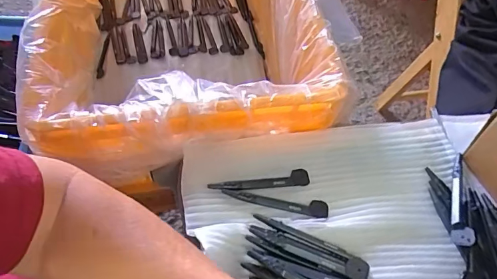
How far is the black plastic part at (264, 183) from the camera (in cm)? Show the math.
Endpoints: (207, 184), (308, 176)
Real span ≈ 9.9 cm
Span in pixels = √((308 - 207)² + (184 - 176)²) = 101 px
Focal length ≈ 420 px
Distance = focal length · real span / span in pixels = 420 · 9.9 / 101 = 41.2 cm
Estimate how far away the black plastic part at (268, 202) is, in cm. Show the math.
Endpoints: (222, 192), (328, 206)
Real span ≈ 10.0 cm
Span in pixels = √((328 - 222)² + (206 - 192)²) = 107 px
Distance = focal length · real span / span in pixels = 420 · 10.0 / 107 = 39.3 cm
